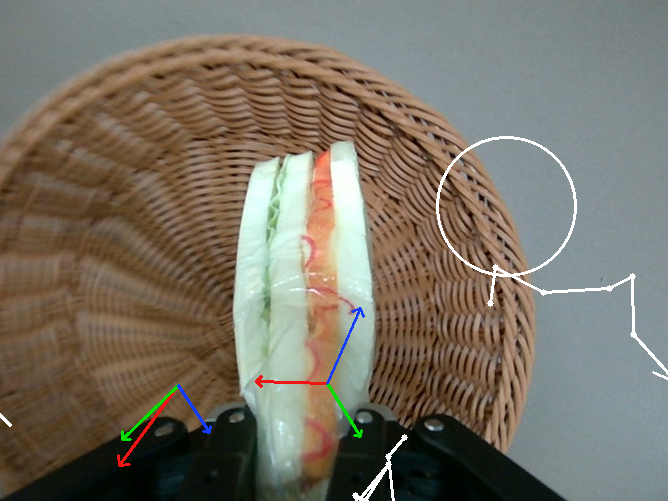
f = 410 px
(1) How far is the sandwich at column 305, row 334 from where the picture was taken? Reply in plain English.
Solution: Depth: 0.127 m.
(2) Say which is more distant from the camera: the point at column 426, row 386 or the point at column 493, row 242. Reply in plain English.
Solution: That would be the point at column 426, row 386.
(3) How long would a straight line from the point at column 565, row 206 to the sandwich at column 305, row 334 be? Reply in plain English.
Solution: Around 0.204 m.
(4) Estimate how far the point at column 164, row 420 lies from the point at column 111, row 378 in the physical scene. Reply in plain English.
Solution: My estimate is 0.161 m.
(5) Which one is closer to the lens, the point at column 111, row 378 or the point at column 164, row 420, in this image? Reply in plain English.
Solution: the point at column 164, row 420
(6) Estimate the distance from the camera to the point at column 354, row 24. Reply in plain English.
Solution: The point at column 354, row 24 sits about 0.240 m away.
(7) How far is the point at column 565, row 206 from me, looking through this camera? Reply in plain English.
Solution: The camera is 0.250 m from the point at column 565, row 206.
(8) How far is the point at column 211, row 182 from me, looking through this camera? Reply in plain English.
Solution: Around 0.233 m.
